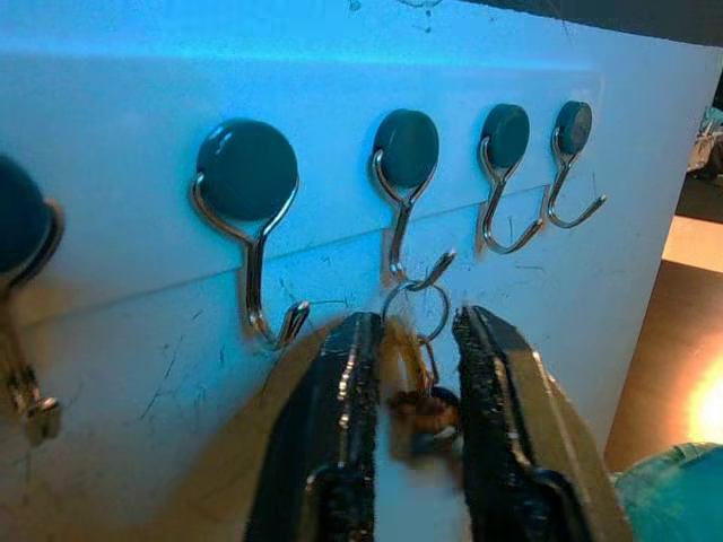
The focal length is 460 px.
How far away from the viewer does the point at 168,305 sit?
0.088m

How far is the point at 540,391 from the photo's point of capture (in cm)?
7.9

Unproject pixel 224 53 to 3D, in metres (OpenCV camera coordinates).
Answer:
(-0.024, -0.037, 0.079)

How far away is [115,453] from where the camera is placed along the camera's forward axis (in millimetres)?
91

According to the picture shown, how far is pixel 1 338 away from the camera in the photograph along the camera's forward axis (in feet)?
0.229

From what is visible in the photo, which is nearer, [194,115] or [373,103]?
[194,115]

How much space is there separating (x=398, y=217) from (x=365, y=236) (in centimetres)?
1.1

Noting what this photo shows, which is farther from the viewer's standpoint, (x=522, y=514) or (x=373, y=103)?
(x=373, y=103)

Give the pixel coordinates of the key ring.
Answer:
(416,302)

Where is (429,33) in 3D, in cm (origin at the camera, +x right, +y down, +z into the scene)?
(1.5, -5.6, 10.9)

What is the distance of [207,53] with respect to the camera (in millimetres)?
77

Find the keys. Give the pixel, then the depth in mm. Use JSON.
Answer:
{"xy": [416, 394], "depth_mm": 126}

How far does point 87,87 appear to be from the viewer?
68 millimetres

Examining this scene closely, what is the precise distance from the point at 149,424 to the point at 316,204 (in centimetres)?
5.8

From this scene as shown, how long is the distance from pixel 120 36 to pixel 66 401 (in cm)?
6.2

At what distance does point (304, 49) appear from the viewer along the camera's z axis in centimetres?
8.9

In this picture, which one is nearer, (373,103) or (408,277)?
(373,103)

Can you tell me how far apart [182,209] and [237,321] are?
0.094ft

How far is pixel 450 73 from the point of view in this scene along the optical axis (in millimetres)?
117
